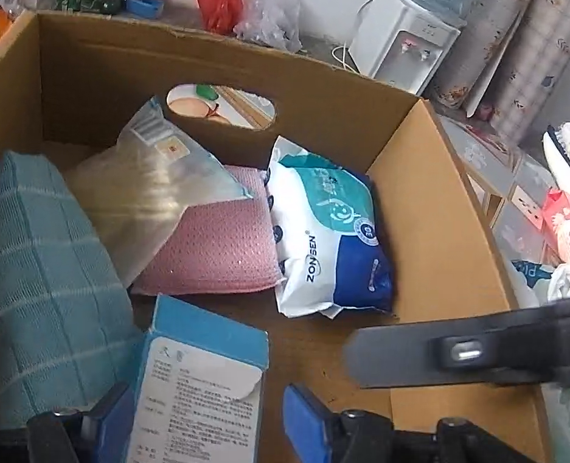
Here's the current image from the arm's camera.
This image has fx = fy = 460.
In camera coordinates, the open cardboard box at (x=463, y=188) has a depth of 11.0 inches.
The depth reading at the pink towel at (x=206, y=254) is 11.0 inches.
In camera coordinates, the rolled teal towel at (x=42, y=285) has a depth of 8.1 inches.
